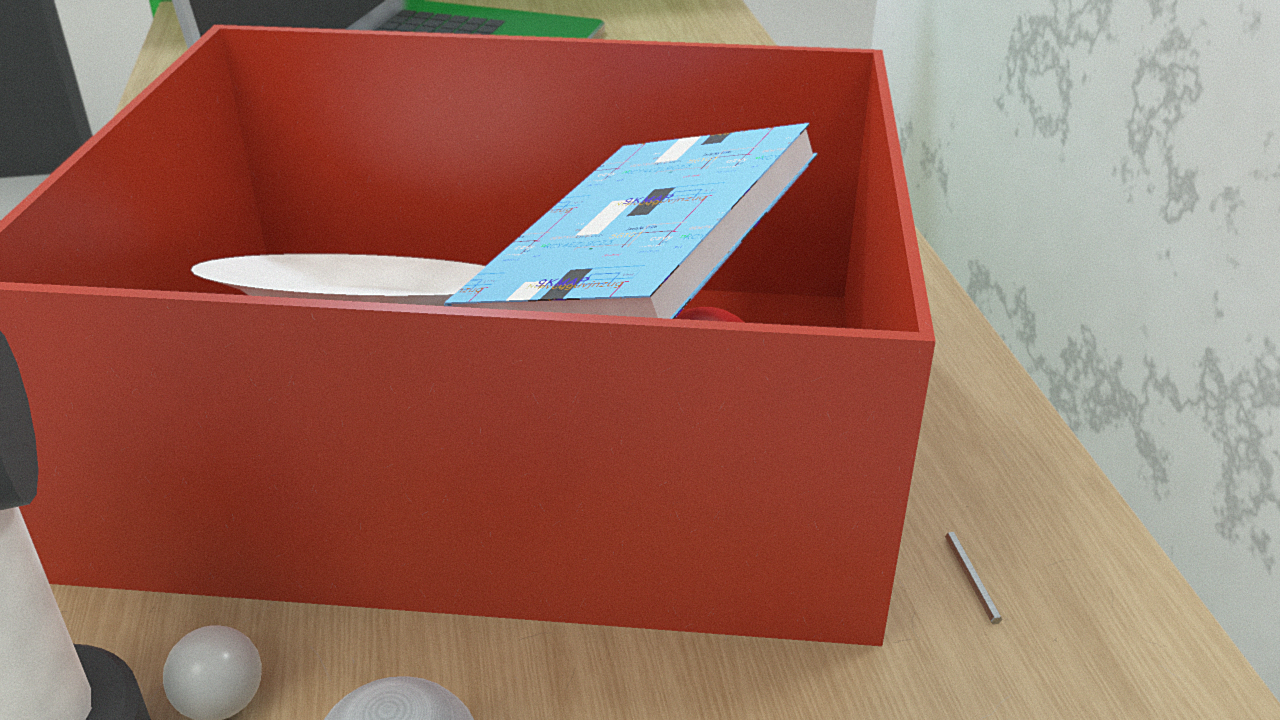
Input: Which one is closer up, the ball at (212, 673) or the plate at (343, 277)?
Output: Between the ball at (212, 673) and the plate at (343, 277), the one more in the foreground is the ball.
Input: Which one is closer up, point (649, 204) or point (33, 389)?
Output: Between point (649, 204) and point (33, 389), the one more in the foreground is point (33, 389).
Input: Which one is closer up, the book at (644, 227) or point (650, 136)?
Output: Between the book at (644, 227) and point (650, 136), the one more in the foreground is the book at (644, 227).
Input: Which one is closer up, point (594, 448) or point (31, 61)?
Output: Between point (594, 448) and point (31, 61), the one more in the foreground is point (594, 448).
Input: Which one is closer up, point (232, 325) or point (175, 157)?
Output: Between point (232, 325) and point (175, 157), the one more in the foreground is point (232, 325).
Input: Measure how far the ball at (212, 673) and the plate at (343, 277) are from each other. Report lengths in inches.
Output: The real-world distance between the ball at (212, 673) and the plate at (343, 277) is approximately 10.8 inches.
